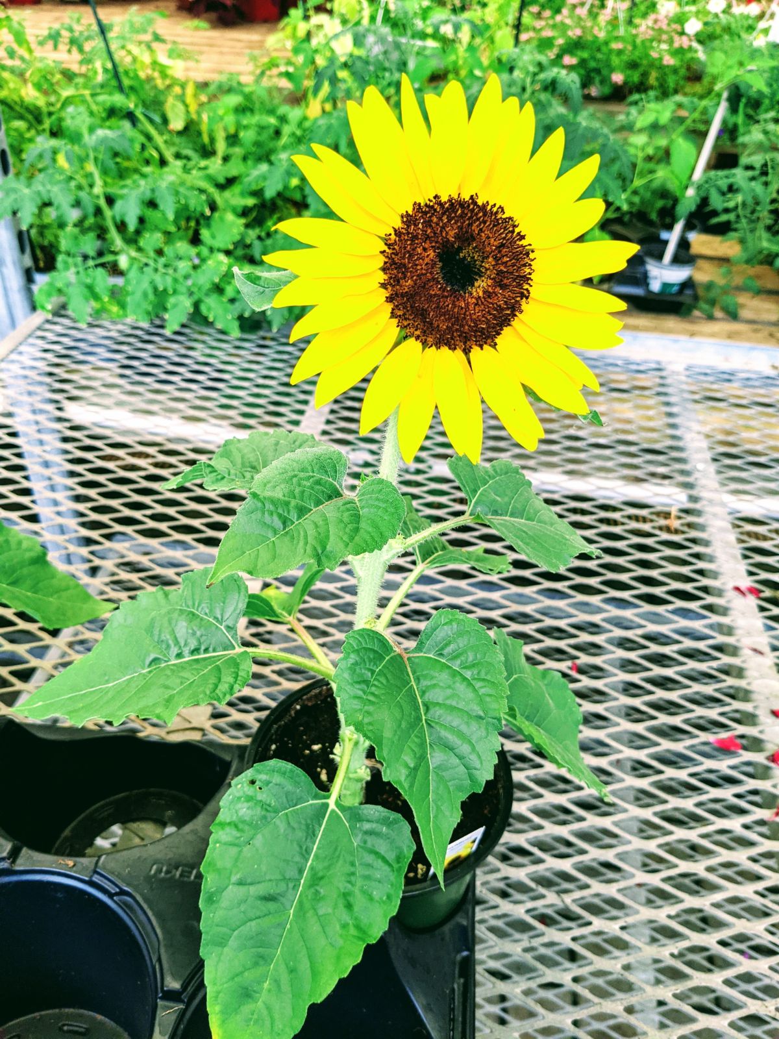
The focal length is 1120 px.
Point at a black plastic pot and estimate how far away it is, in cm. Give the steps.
Position in the image: (423, 893)
Edges: (269, 712), (470, 876)
Size in the image = √((470 − 269)² + (876 − 712)²) = 259 px
Real size ≈ 14.0 cm
Depth = focal length × real size / size in the image = 1120 × 14.0 / 259 = 60.5 cm
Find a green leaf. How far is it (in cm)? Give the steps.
Position in the image: (428, 716)
Edges: (426, 625), (443, 874)
Size in the image = √((443 − 426)² + (874 − 625)²) = 250 px
Real size ≈ 11.5 cm
Depth = focal length × real size / size in the image = 1120 × 11.5 / 250 = 51.5 cm
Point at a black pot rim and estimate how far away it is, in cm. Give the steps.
Position in the image: (459, 867)
Edges: (266, 716), (494, 847)
Size in the image = √((494 − 266)² + (847 − 716)²) = 263 px
Real size ≈ 14.1 cm
Depth = focal length × real size / size in the image = 1120 × 14.1 / 263 = 60.0 cm
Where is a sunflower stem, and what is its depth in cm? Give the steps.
Position in the image: (361, 619)
Edges: (346, 803), (396, 410)
Size in the image = √((396 − 346)² + (803 − 410)²) = 396 px
Real size ≈ 20.4 cm
Depth = focal length × real size / size in the image = 1120 × 20.4 / 396 = 57.7 cm
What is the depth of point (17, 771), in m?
0.663
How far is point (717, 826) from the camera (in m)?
0.679
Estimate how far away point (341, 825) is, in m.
0.546
